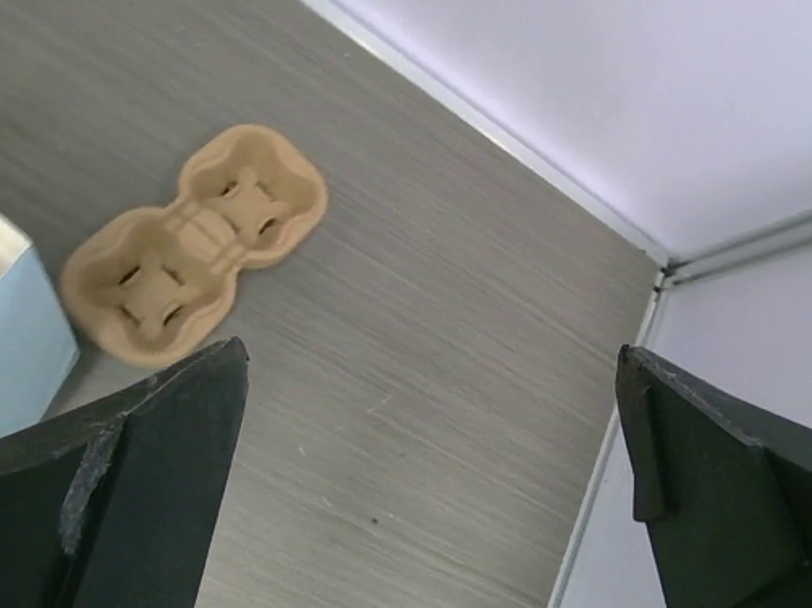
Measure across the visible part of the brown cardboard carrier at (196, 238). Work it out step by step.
Physical span ≈ 21.5 cm
Edges: (93, 340), (291, 145)
Span in pixels = √((291 − 93)² + (340 − 145)²) = 278 px
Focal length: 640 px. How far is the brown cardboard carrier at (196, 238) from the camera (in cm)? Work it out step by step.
Distance = focal length × physical span / span in pixels = 640 × 21.5 / 278 = 49.5 cm
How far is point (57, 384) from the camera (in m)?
0.454
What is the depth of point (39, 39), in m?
0.529
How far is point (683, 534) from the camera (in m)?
0.107
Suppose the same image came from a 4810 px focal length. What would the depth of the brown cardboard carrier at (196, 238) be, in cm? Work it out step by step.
Distance = focal length × physical span / span in pixels = 4810 × 21.5 / 278 = 372.0 cm
